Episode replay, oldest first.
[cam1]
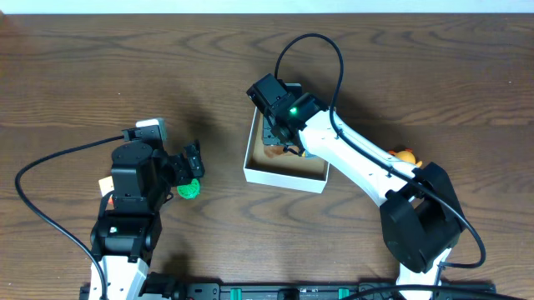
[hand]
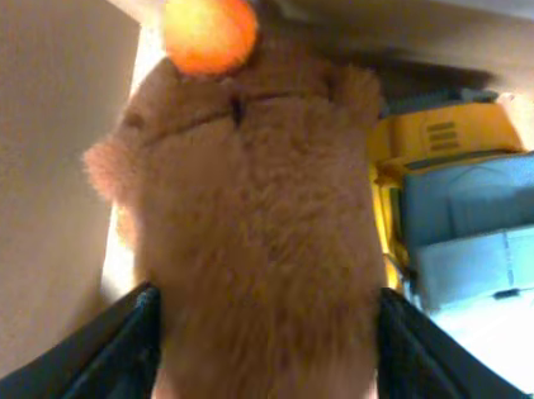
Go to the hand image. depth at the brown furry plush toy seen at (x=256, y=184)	3.3 inches
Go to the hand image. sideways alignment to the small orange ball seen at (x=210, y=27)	0.4 inches to the left
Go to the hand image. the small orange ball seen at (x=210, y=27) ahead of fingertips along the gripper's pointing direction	0.7 inches
